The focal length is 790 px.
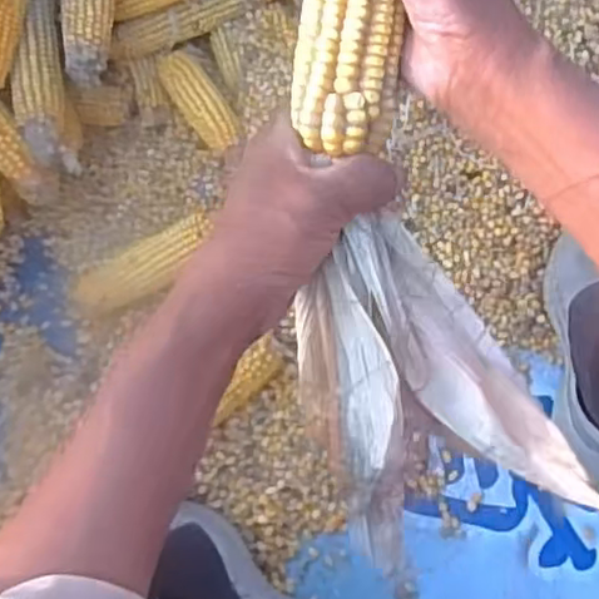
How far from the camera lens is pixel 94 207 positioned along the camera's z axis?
0.878m

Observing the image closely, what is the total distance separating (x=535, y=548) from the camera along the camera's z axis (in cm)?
72.1

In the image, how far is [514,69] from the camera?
0.300m

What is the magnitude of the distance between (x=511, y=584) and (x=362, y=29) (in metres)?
0.555

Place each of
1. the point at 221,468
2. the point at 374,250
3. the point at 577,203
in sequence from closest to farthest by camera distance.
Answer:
the point at 577,203
the point at 374,250
the point at 221,468

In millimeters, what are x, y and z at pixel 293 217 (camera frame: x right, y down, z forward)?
(-2, -34, 323)

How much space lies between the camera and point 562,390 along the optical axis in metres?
0.748

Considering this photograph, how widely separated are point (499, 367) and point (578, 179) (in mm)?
94

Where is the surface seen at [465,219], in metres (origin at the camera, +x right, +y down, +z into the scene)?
(0.169, -0.081, 0.787)

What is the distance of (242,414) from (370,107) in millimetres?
478

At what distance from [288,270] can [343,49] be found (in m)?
0.097

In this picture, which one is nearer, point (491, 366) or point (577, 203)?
point (577, 203)

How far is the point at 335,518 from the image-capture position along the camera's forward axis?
75.8 cm

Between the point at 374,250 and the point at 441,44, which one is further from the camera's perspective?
the point at 374,250

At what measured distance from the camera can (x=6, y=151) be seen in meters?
0.792

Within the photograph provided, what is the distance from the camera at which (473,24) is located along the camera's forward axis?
0.978ft

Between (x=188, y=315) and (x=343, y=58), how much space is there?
0.124 meters

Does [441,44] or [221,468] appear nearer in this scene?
[441,44]

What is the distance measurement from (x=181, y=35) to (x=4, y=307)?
343mm

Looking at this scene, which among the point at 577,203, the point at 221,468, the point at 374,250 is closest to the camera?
the point at 577,203

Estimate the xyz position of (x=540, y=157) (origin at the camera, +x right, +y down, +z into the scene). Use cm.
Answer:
(9.9, -5.8, 31.0)

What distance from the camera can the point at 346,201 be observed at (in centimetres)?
32.8

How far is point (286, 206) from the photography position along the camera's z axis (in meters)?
0.326
